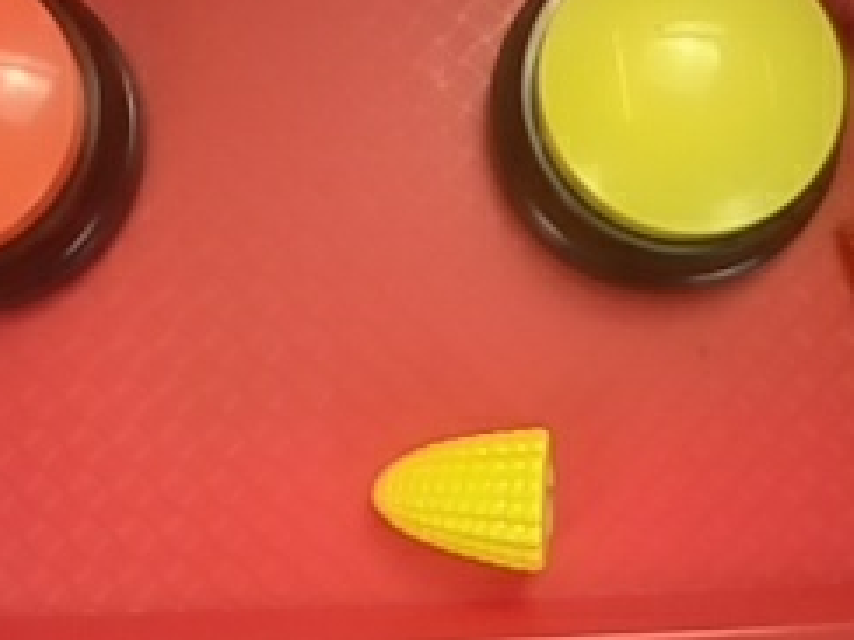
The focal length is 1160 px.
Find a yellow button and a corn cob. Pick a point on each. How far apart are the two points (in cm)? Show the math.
Yellow button: at (684, 92), depth: about 26.1 cm
Corn cob: at (470, 498), depth: about 26.8 cm
Offset in the image plane: about 10.4 cm
Depth offset = 26.8 - 26.1 = 0.7 cm
Distance = sqrt(offset in the image plane^2 + depth offset^2) = sqrt(10.4^2 + 0.7^2) = 10.4 cm
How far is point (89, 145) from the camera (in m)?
0.267
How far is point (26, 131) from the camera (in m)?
0.259
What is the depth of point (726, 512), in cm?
29.1
